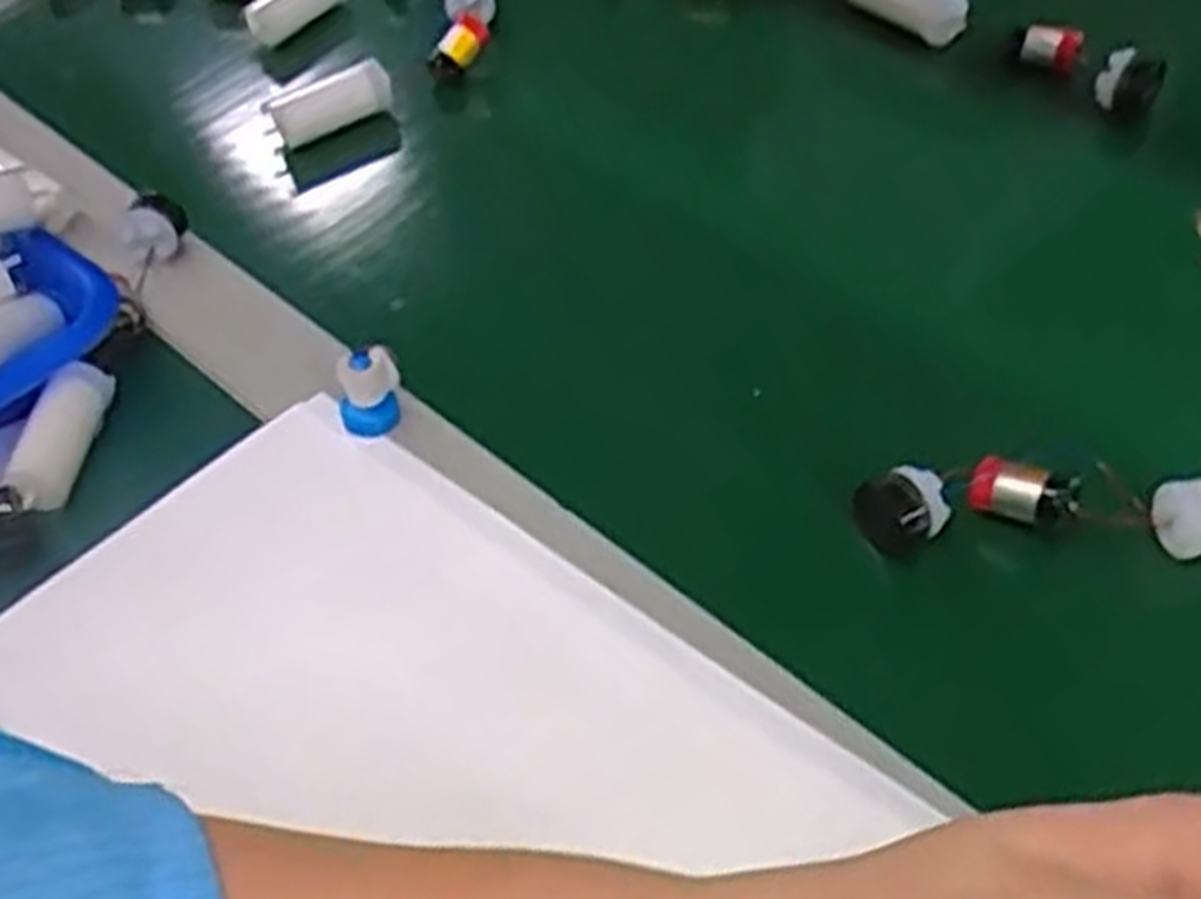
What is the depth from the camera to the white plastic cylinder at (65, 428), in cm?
42.3
